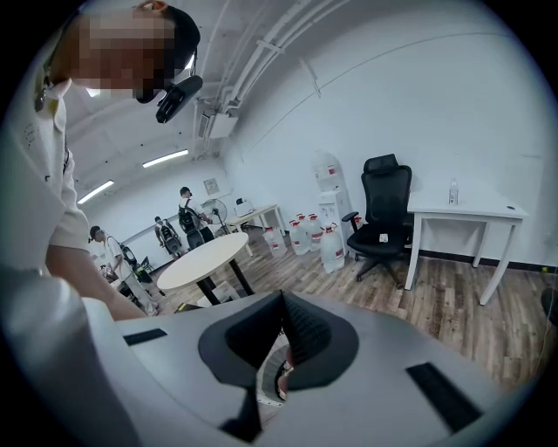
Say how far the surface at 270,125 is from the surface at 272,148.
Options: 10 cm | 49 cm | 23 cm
49 cm
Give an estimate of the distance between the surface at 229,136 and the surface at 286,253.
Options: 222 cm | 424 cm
424 cm
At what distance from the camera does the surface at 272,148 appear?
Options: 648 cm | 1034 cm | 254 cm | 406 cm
254 cm
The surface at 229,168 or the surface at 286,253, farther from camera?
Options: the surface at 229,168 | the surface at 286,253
the surface at 229,168
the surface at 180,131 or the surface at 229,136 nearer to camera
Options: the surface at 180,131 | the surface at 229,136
the surface at 180,131
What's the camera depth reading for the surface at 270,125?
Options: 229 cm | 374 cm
229 cm
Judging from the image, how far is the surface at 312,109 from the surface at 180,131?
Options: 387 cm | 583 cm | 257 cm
387 cm
